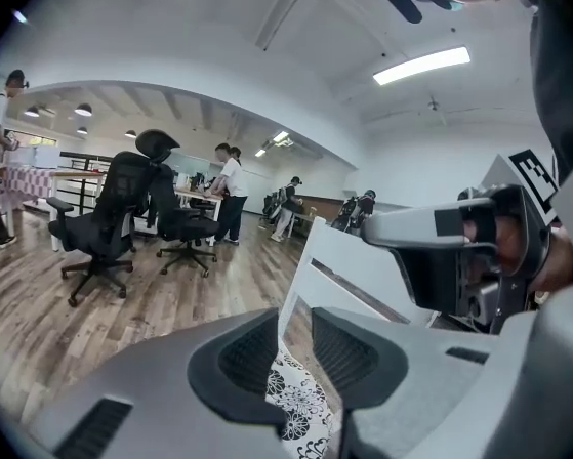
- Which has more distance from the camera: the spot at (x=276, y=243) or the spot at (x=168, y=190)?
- The spot at (x=276, y=243)
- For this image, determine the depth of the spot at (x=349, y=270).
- Approx. 0.33m
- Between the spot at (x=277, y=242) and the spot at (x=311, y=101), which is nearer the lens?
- The spot at (x=311, y=101)
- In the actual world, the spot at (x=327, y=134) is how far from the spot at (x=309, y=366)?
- Approx. 3.22m
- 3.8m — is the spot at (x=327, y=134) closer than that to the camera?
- Yep
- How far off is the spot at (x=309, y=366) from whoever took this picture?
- Approx. 0.74m
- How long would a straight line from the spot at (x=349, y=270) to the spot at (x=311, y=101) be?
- Approx. 3.05m
